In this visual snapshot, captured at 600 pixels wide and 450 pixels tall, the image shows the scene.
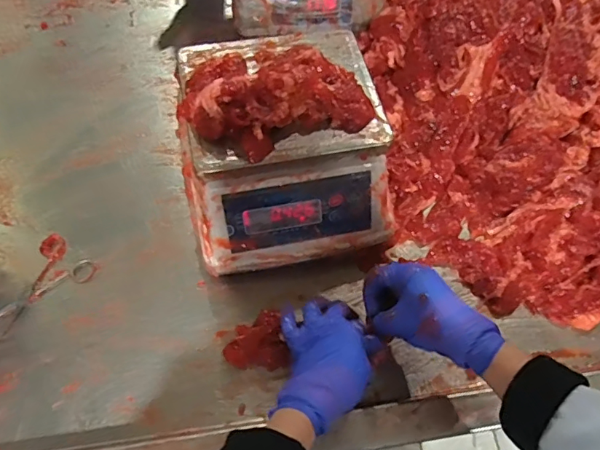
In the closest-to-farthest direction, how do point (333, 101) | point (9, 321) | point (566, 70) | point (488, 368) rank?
point (488, 368) < point (333, 101) < point (9, 321) < point (566, 70)

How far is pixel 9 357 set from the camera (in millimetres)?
536

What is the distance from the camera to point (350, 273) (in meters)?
0.59

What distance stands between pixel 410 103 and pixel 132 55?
421 mm

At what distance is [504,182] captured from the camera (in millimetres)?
625

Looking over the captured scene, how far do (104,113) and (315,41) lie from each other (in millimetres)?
325

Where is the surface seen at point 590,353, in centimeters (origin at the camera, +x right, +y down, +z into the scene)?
(34.0, 15.0, 56.8)

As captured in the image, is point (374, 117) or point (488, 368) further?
point (374, 117)

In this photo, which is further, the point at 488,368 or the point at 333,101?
the point at 333,101

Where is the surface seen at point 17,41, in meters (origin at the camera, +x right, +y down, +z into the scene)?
(-0.423, -0.274, 0.728)

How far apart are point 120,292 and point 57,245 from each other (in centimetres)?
10.3

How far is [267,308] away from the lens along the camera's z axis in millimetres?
573

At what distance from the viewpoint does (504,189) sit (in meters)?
0.62

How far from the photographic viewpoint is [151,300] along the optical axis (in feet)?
1.88

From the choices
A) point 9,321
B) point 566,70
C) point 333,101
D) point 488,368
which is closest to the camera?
point 488,368

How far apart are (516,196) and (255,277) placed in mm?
347

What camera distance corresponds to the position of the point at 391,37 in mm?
717

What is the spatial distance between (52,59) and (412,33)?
534 millimetres

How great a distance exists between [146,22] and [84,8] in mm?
102

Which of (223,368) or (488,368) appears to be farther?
(223,368)

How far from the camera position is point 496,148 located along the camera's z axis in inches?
25.69

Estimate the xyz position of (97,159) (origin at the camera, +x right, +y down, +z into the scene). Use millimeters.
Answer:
(-273, -89, 655)

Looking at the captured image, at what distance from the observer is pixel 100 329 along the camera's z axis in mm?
553
